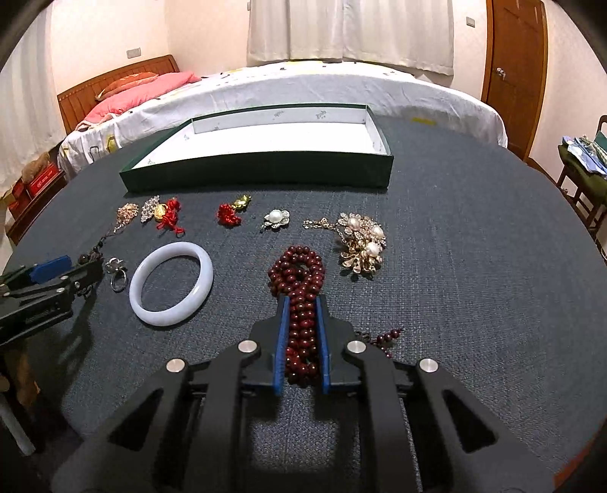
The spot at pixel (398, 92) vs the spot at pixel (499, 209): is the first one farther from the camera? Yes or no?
Yes
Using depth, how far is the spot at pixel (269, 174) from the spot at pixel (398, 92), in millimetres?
The segment joining the spot at pixel (269, 174) and the spot at pixel (398, 92) has a length of 463 mm.
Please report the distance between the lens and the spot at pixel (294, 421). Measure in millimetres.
Looking through the camera, the spot at pixel (294, 421) is about 86 mm away.
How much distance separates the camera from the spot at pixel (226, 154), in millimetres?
The spot at pixel (226, 154) has a depth from the camera of 199 mm.
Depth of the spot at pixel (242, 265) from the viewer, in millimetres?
The camera depth at the spot at pixel (242, 265) is 155 mm.
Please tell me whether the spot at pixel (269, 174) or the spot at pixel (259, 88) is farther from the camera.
Between the spot at pixel (269, 174) and the spot at pixel (259, 88), the more distant from the lens is the spot at pixel (259, 88).
